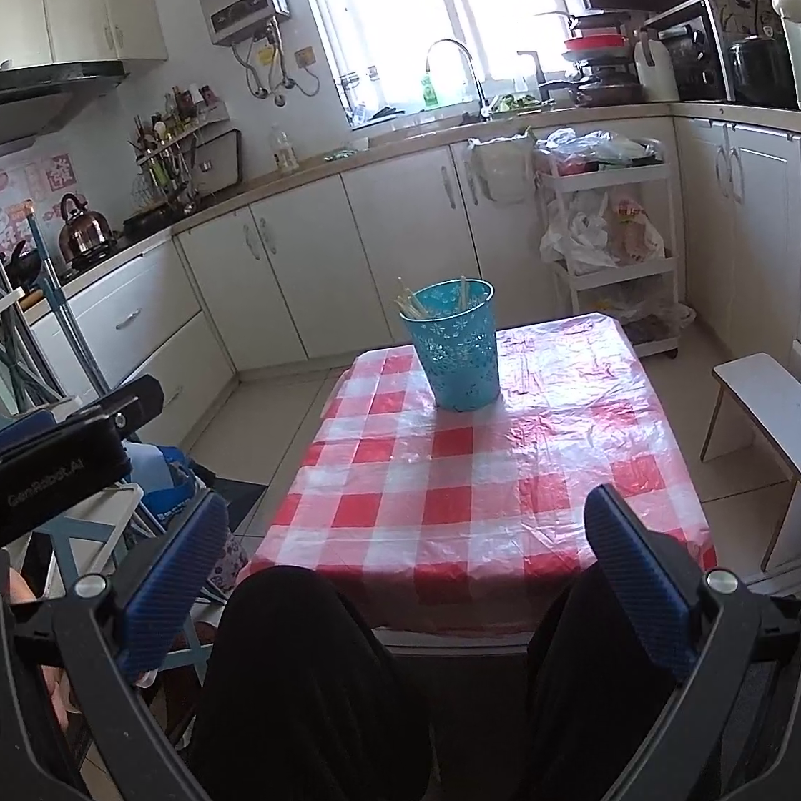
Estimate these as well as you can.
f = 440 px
### Relative to the kettle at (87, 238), which way is the pink-and-white checked plastic cloth at (445, 522) in the photo: right or left?
Right.

### Is the teal perforated basket at (457, 347) too broad to fit between fingers with a 0.061 m opening? (yes/no)
Yes.

### Which is it for the kettle to reach the pink-and-white checked plastic cloth at (445, 522): farther from the camera, or closer to it?
Closer.

### The kettle is the target. Which way does the teal perforated basket at (457, 347) have to move in the image to reach it, right or left?
Left.

### To be at the teal perforated basket at (457, 347), must the kettle go farther from the camera or closer to it?
Closer.

### If the robot picked up the pink-and-white checked plastic cloth at (445, 522) and carried it over to the teal perforated basket at (457, 347), would it move up or down in the image?
Up.

### In the photo, compared with the pink-and-white checked plastic cloth at (445, 522), is the kettle down or up?
Up.

